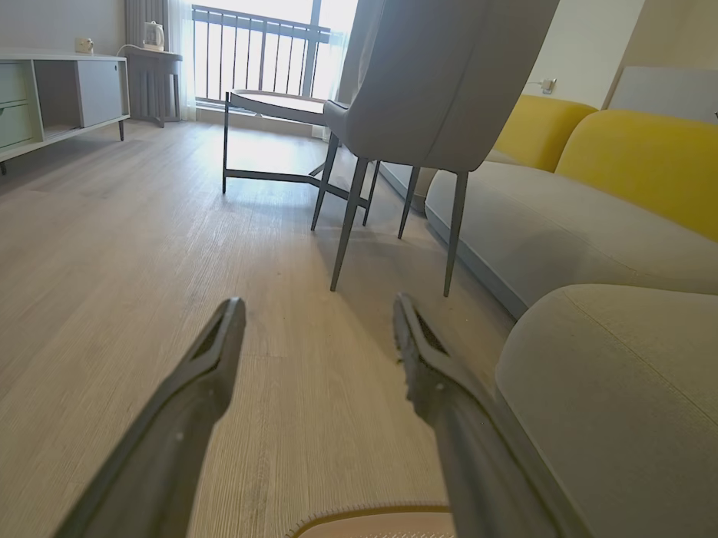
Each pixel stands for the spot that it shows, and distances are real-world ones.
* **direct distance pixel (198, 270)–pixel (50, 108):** 1.46 metres.
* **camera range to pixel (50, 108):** 1.72 metres.
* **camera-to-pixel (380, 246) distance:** 1.54 metres.
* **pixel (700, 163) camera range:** 1.31 metres.
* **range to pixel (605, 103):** 2.11 metres.
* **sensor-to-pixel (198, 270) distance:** 1.15 metres.
